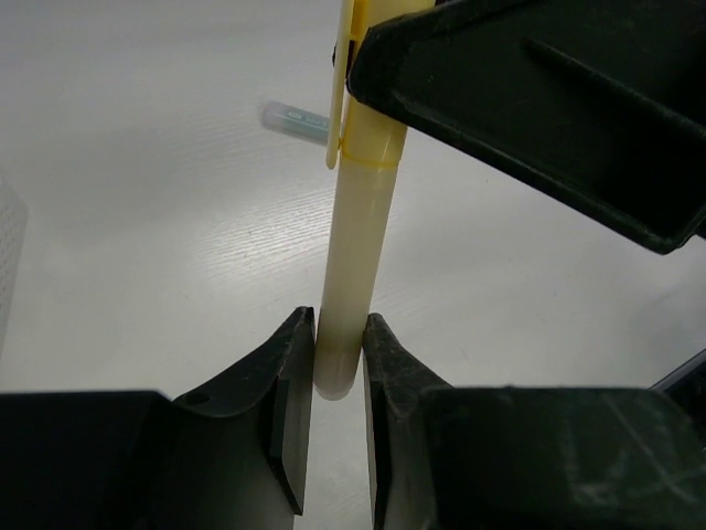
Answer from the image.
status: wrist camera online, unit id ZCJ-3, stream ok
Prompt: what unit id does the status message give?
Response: the unit id is ZCJ-3.

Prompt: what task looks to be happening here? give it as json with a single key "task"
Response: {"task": "passing a marker or pen from one gripper to another"}

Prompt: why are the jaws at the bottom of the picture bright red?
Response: they aren't red, the jaws at the bottom are black.

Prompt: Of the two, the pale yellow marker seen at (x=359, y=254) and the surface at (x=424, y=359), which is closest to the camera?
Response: the pale yellow marker seen at (x=359, y=254)

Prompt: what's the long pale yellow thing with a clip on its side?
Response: a marker or pen

